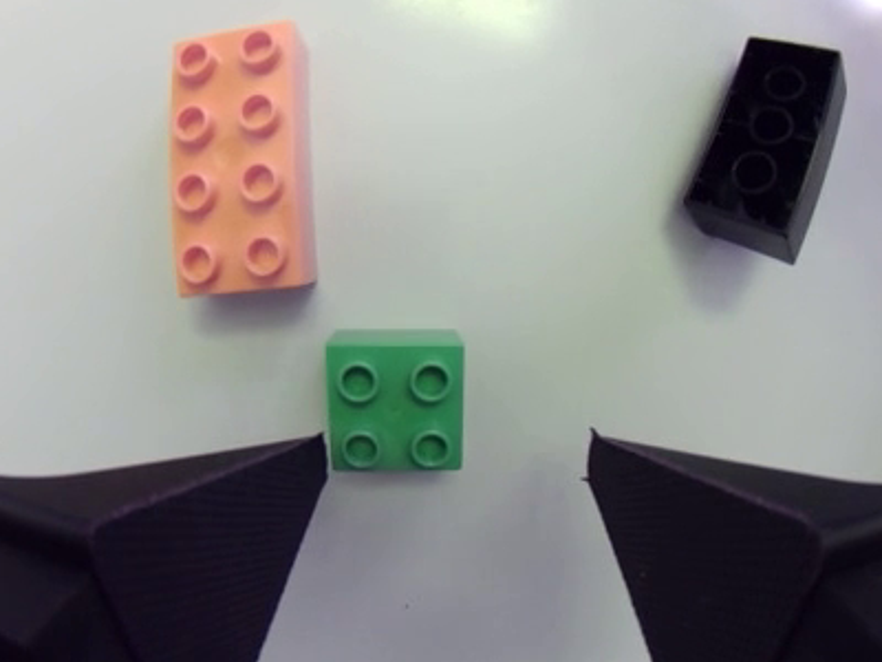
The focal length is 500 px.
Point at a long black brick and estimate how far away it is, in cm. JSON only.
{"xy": [768, 120], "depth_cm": 11.0}
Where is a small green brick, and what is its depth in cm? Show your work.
Position in the image: (395, 400)
Edges: (395, 332), (395, 468)
Span in the image = 468 - 332 = 136 px
Actual span ≈ 3.2 cm
Distance = focal length * actual span / span in the image = 500 * 3.2 / 136 = 11.8 cm
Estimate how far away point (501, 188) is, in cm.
12.6
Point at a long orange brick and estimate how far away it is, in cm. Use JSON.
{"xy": [241, 157], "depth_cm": 10.1}
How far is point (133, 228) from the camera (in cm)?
11.8
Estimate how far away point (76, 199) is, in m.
0.114
